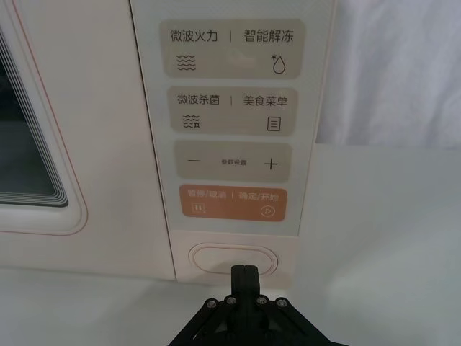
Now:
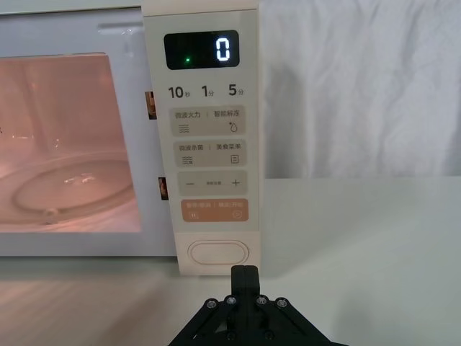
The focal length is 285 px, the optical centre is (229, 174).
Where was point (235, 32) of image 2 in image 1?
out of view
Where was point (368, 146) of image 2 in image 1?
[422, 109]
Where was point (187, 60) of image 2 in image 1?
out of view
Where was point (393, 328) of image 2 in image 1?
out of view
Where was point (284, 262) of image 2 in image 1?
[320, 265]
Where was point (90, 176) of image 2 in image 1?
hidden
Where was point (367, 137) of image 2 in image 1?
[423, 97]
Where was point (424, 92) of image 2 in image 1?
out of view
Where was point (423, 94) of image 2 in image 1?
out of view
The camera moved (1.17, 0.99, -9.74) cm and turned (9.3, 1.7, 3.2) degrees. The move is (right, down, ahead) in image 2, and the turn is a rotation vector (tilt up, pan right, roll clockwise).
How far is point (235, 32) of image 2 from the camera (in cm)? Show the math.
Same point in image 1: out of view, so can't triangulate
Depth by eye: about 19.5 cm
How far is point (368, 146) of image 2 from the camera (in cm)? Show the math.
Same point in image 1: (422, 109)
Lens distortion: small
Without the rotation = (422, 109) rotated by (-9.3, -1.7, -3.2) degrees = (403, 147)
Parallax in x = 403 - 368 = 35 px
Pixels from centre = 403 - 229 = 174 px
Depth = (focal length * move right - pixels from centre * move ahead) / parallax = (285 * 1.17 - 174 * (-9.74)) / 35 = (333.45 - (-1694.76)) / 35 = 2028.21 / 35 = 57.9 cm
